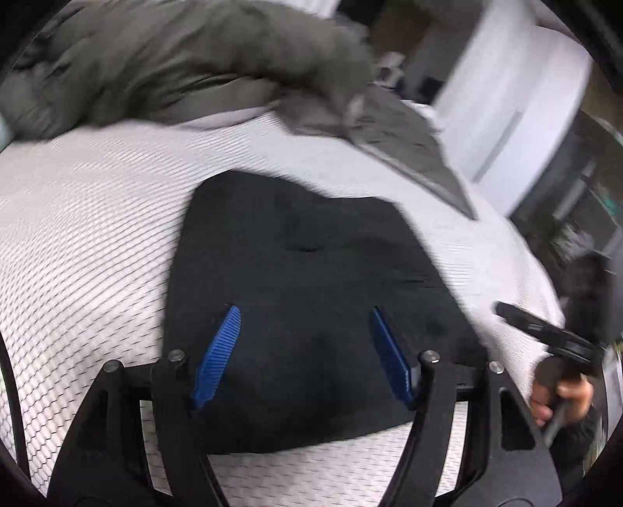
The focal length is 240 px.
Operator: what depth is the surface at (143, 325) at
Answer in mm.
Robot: Approx. 158 millimetres
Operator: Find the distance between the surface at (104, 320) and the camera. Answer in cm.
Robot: Approx. 14.1 centimetres
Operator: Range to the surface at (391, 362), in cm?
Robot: Approx. 8.8 centimetres
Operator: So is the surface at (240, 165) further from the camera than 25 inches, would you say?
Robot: No
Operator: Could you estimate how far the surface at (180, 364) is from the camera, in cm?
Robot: Approx. 6.9 centimetres
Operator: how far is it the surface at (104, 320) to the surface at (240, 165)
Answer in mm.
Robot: Approx. 307 millimetres
